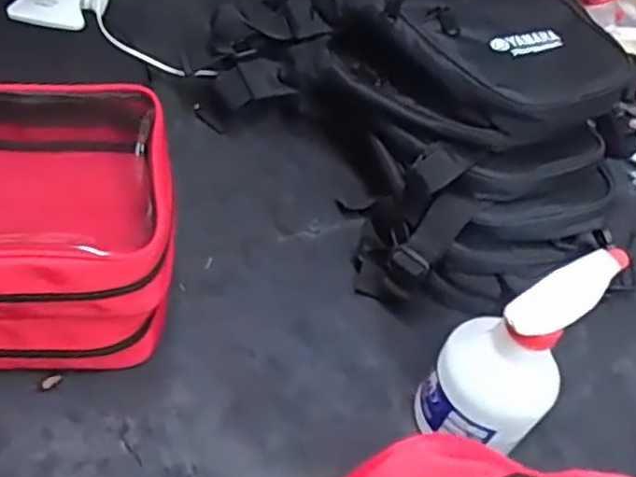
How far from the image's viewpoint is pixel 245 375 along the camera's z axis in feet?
1.851

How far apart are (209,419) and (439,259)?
8.79 inches

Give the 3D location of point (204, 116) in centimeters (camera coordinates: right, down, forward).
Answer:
(-11.9, -12.9, 74.0)

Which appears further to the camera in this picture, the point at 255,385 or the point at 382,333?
the point at 382,333

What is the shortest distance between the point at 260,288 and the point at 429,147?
7.33 inches

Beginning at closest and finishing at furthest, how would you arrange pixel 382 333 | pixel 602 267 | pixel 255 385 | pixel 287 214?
1. pixel 602 267
2. pixel 255 385
3. pixel 382 333
4. pixel 287 214

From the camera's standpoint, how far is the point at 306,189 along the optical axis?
702mm

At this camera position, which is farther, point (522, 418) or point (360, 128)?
point (360, 128)

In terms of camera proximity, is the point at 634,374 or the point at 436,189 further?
the point at 634,374

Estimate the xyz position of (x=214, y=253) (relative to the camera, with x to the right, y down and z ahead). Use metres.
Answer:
(-0.094, 0.014, 0.640)

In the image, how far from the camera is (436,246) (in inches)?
23.38

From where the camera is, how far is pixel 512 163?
0.592 metres

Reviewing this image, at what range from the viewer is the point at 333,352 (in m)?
0.595

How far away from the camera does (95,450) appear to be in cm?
50.8

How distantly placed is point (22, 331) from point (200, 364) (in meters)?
0.141

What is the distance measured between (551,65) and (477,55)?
2.28 inches

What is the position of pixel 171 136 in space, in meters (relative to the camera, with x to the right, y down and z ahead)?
(-0.151, -0.105, 0.720)

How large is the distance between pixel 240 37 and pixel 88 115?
23.7cm

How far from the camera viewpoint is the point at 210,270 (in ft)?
2.044

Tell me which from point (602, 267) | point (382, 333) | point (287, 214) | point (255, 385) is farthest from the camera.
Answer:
point (287, 214)

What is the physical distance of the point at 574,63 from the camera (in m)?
0.587

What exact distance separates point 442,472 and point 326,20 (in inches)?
18.30

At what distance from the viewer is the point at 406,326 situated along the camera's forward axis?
63.4cm
